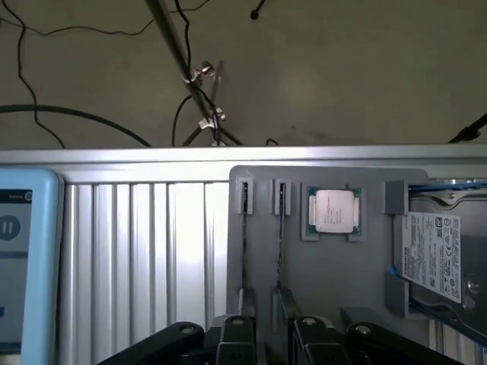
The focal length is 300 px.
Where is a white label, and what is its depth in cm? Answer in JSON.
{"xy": [431, 256], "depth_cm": 24.0}
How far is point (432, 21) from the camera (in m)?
1.22
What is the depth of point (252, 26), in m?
1.20
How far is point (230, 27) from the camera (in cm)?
120.1
